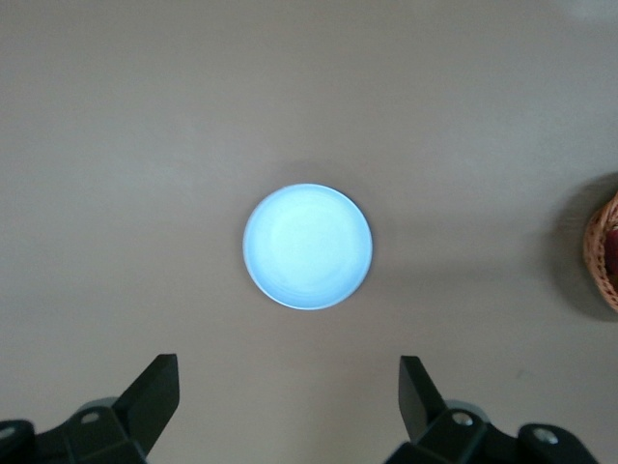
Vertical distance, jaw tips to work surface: 17.8 in
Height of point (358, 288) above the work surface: 0.0 in
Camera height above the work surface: 24.0 in
